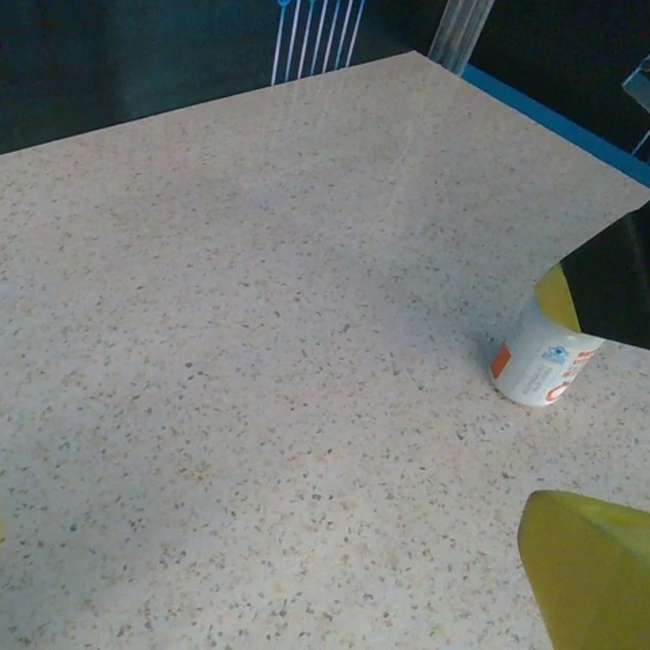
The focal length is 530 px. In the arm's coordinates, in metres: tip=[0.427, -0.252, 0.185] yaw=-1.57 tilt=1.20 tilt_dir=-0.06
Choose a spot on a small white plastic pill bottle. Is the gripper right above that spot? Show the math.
Small white plastic pill bottle: pixel (538, 363)
Where the gripper would land: below the image
Offset right in the image ≈ 0.184 m
Offset up in the image ≈ 0.151 m
Image right, in the arm's axes = (cos(yaw), sin(yaw)) = (cos(-1.57), sin(-1.57)) = (0.001, -1.000)
Image up, in the arm's axes = (-sin(yaw), cos(yaw)) = (1.000, 0.001)
Move = offset right × image right + offset up × image up = 0.184 × (0.001, -1.000) + 0.151 × (1.000, 0.001) = (0.151, -0.184) m
Target = tip + move = (0.427, -0.252) + (0.151, -0.184) = (0.578, -0.436) m
Distance to move = √(0.151² + (-0.184)²) = 0.238 m
Lined up (within 0.02 m)? 0.238 ≥ 0.02, so no
